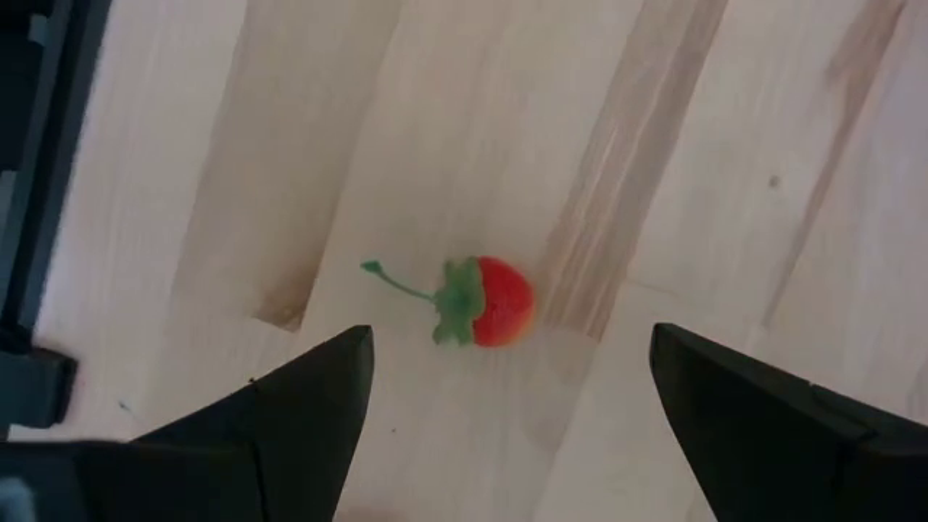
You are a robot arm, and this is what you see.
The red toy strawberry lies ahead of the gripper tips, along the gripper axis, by 3.1 cm.
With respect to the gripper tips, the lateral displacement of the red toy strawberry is 0.5 cm left.
